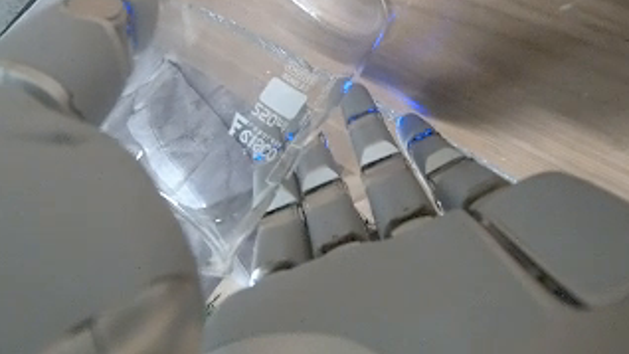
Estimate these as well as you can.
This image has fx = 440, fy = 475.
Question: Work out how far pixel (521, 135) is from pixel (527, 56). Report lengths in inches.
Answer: Approximately 1.9 inches.

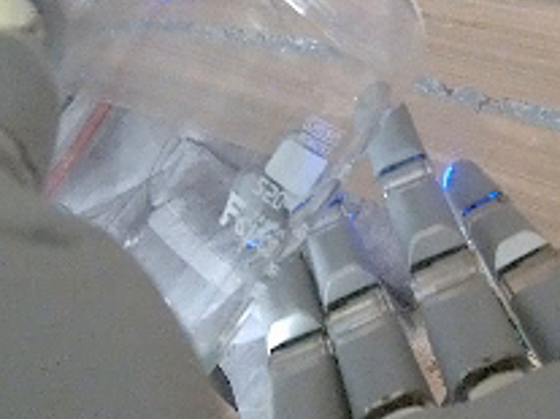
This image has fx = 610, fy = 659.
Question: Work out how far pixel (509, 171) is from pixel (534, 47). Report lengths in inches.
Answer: Approximately 5.4 inches.

